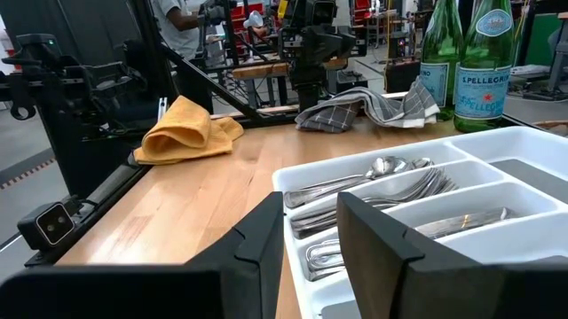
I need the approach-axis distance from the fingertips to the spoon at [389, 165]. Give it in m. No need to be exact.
0.28m along the approach axis.

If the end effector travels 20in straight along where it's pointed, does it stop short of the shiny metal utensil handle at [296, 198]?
No.

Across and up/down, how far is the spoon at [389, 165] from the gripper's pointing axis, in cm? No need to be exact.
The alignment correction needed for the spoon at [389, 165] in gripper coordinates is 14cm to the right and 9cm down.

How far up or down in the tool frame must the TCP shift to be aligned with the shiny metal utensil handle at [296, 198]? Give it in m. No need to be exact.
The up/down move of the end effector in its own frame that lines it up with the shiny metal utensil handle at [296, 198] is 0.14m down.

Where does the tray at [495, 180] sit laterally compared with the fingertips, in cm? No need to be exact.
Roughly 24cm to the right.

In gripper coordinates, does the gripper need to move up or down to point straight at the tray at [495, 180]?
In the gripper's frame, the vertical direction toward the tray at [495, 180] is down.

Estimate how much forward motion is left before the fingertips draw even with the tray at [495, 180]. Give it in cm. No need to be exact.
22cm.

